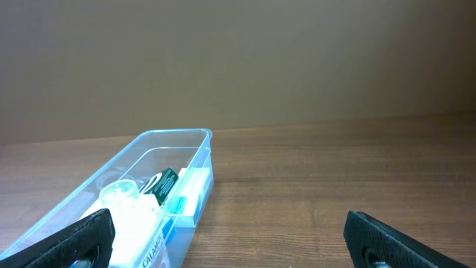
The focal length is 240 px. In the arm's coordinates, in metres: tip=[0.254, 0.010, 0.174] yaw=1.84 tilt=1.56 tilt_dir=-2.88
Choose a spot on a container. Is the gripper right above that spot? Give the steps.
Container: at (175, 149)
Where the gripper would land: below the picture
Error right in the picture ~ -0.120 m
Error up in the picture ~ 0.304 m
Picture right, in the arm's axes = (cos(yaw), sin(yaw)) = (cos(1.84), sin(1.84)) = (-0.266, 0.964)
Picture up, in the arm's axes = (-sin(yaw), cos(yaw)) = (-0.964, -0.266)
Move = error right * picture right + error up * picture up = -0.120 * (-0.266, 0.964) + 0.304 * (-0.964, -0.266) = (-0.261, -0.197) m
Target = tip + move = (0.254, 0.010) + (-0.261, -0.197) = (-0.007, -0.187) m
Length of the move = sqrt((-0.261)**2 + (-0.197)**2) = 0.327 m
Lined up (within 0.02 m)? 0.327 >= 0.02, so no
